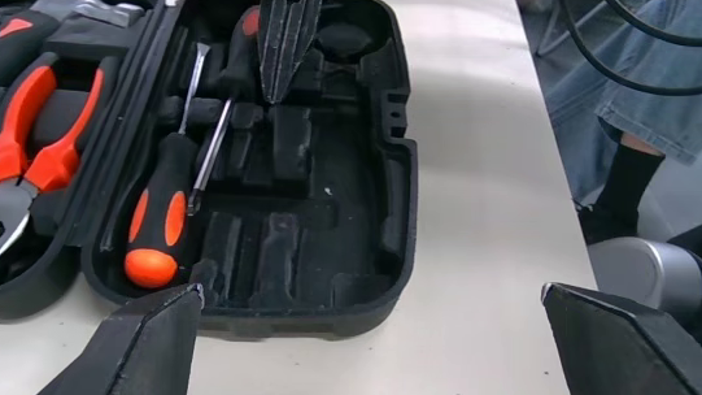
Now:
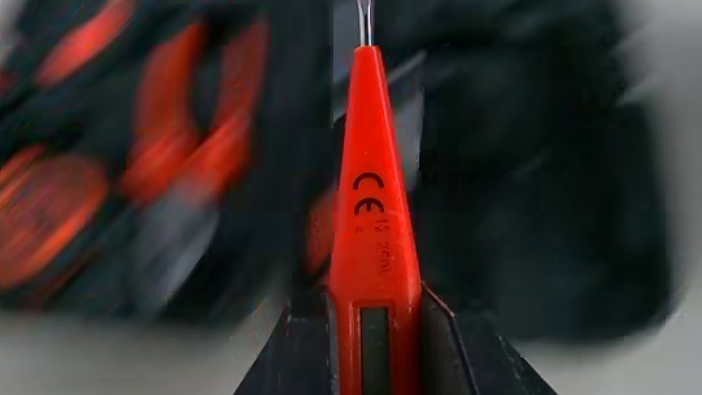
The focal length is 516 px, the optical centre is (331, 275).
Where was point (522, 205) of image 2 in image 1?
[315, 212]
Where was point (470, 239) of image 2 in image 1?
[266, 233]
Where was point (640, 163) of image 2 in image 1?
[406, 183]
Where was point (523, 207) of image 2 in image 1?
[316, 213]
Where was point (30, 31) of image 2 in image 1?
out of view
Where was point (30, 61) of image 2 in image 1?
out of view
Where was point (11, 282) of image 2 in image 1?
out of view
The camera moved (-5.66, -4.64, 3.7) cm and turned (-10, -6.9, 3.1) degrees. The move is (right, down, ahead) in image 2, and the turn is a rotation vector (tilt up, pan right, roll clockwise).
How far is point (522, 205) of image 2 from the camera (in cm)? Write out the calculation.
In image 1: (315, 212)
Lens distortion: small
Corrected for the turn = (315, 212) rotated by (10, 6.9, -3.1) degrees = (372, 116)
Shift in x = 372 − 522 = -150 px
Pixels from centre = 372 − 331 = 41 px
Depth = (focal length × move right − pixels from centre × move ahead) / shift = (516 × (-5.66) − 41 × 3.7) / (-150) = (-2920.56 − 151.7) / (-150) = -3072.26 / (-150) = 20.5 cm
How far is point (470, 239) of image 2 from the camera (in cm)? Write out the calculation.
In image 1: (266, 233)
Lens distortion: small
Corrected for the turn = (266, 233) rotated by (10, 6.9, -3.1) degrees = (323, 143)
Shift in x = 323 − 470 = -147 px
Pixels from centre = 323 − 331 = -8 px
Depth = (focal length × move right − pixels from centre × move ahead) / shift = (516 × (-5.66) − (-8) × 3.7) / (-147) = (-2920.56 − (-29.6)) / (-147) = -2890.96 / (-147) = 19.7 cm
